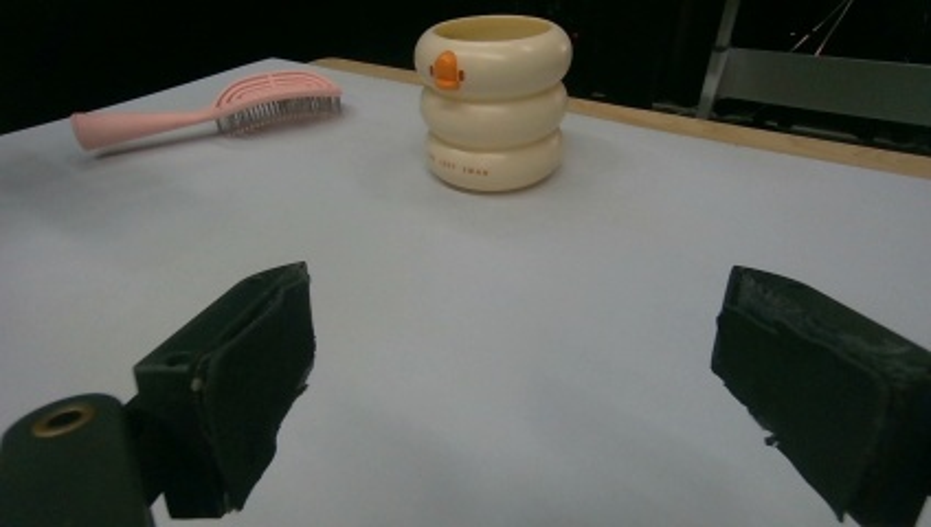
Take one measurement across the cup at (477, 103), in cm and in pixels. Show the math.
Actual span ≈ 9.5 cm
Edge pixels: (420, 103), (565, 103)
Span in the image = 565 − 420 = 145 px
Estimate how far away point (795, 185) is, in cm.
32.6
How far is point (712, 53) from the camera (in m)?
1.505
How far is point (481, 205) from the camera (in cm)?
32.3
